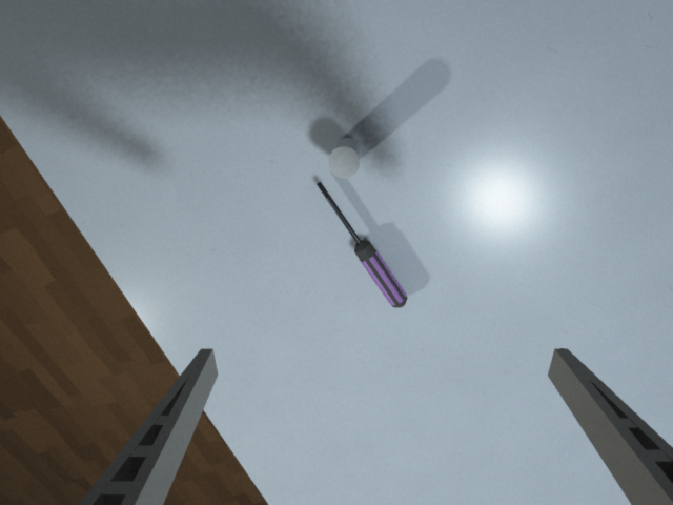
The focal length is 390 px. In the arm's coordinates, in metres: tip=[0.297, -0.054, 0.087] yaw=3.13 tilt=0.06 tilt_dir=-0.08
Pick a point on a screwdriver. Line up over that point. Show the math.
Screwdriver: at (371, 261)
Where the gripper would land: (378, 226)
Offset right in the image ≈ -0.004 m
Offset up in the image ≈ -0.018 m
Image right, in the arm's axes = (cos(yaw), sin(yaw)) = (cos(3.13), sin(3.13)) = (-1.000, 0.012)
Image up, in the arm's axes = (-sin(yaw), cos(yaw)) = (-0.012, -1.000)
Move = offset right × image right + offset up × image up = -0.004 × (-1.000, 0.012) + (-0.018) × (-0.012, -1.000) = (0.004, 0.018) m
Goal = tip + move = (0.297, -0.054) + (0.004, 0.018) = (0.301, -0.036) m
Length of the move = √(0.004² + 0.018²) = 0.018 m
Lined up before the move (within 0.02 m)? 0.018 < 0.02, so yes
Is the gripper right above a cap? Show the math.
Cap: at (345, 158)
Where the gripper would land: (378, 226)
Offset right in the image ≈ -0.018 m
Offset up in the image ≈ 0.048 m
Image right, in the arm's axes = (cos(yaw), sin(yaw)) = (cos(3.13), sin(3.13)) = (-1.000, 0.012)
Image up, in the arm's axes = (-sin(yaw), cos(yaw)) = (-0.012, -1.000)
Move = offset right × image right + offset up × image up = -0.018 × (-1.000, 0.012) + 0.048 × (-0.012, -1.000) = (0.017, -0.048) m
Goal = tip + move = (0.297, -0.054) + (0.017, -0.048) = (0.314, -0.102) m
Length of the move = √(0.017² + (-0.048)²) = 0.051 m
Lined up (within 0.02 m)? 0.051 ≥ 0.02, so no
